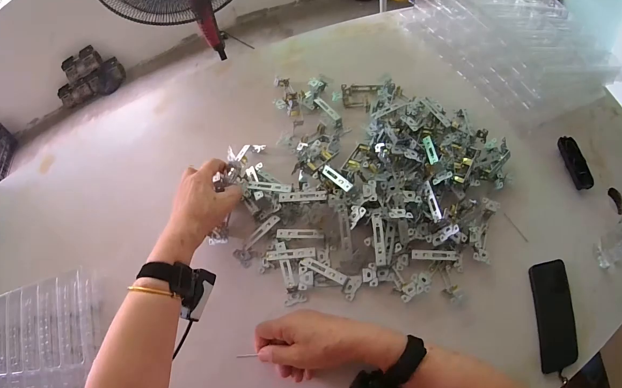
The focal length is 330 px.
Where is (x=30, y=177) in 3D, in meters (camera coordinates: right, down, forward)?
(-0.725, -0.059, 0.639)

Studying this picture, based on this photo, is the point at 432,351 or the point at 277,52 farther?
the point at 277,52

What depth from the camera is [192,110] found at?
26.99 inches

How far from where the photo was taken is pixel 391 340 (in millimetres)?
335

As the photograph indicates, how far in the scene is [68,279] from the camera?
0.444 m

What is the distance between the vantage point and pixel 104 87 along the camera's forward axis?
6.937ft

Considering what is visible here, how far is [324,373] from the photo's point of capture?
0.379 meters

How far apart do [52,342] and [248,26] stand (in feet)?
7.529

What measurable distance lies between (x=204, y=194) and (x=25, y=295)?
1.409 feet

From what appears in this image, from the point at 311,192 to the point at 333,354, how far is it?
229 mm

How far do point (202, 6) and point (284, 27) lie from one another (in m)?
1.351

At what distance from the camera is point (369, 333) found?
1.117 feet

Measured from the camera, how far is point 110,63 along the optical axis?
2.057 m

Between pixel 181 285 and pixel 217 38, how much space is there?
91.5cm

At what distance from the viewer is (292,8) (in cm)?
226.3

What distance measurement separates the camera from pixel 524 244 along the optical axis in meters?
0.444

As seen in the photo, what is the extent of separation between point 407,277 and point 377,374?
15.0 cm

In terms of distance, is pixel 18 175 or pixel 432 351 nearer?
pixel 432 351

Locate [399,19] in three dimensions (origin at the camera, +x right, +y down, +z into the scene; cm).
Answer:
(25.8, -46.3, 77.9)

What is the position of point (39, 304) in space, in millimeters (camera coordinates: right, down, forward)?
(-480, 199, 421)
